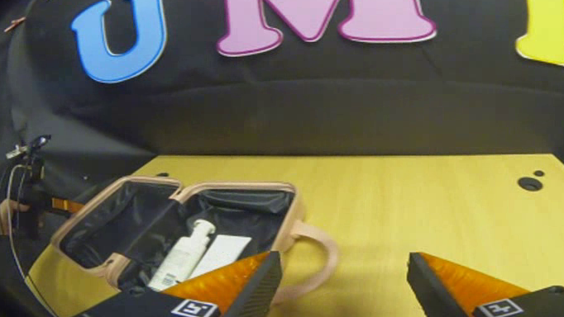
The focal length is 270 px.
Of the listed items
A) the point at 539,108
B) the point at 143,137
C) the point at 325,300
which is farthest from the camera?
the point at 143,137

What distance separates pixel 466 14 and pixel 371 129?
1.020 feet

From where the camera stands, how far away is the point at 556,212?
9.78 inches

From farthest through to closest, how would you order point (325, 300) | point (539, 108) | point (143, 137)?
point (143, 137) > point (539, 108) > point (325, 300)

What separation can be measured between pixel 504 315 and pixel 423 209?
0.356 meters

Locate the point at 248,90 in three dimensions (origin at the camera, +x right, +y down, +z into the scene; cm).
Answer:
(-6.9, -14.9, 49.6)

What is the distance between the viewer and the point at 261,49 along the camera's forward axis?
16.90 inches

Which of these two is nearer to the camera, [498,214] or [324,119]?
[498,214]

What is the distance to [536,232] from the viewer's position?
0.787 feet

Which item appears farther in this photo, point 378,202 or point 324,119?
point 324,119

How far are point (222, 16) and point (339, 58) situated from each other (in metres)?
0.236

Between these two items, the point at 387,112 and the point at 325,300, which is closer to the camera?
the point at 325,300

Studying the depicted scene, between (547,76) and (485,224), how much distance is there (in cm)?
36.8

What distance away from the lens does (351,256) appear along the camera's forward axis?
32.2 cm

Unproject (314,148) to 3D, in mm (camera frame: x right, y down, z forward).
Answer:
(69, -25, 556)

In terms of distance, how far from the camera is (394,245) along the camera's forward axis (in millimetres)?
321

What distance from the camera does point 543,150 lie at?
37.9cm

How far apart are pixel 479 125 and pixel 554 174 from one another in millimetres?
227

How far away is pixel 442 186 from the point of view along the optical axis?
0.404 m

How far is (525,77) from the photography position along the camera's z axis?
309mm

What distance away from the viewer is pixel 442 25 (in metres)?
0.316

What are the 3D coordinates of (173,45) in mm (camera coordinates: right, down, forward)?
(-240, -260, 469)

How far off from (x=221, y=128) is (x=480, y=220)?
1.802ft
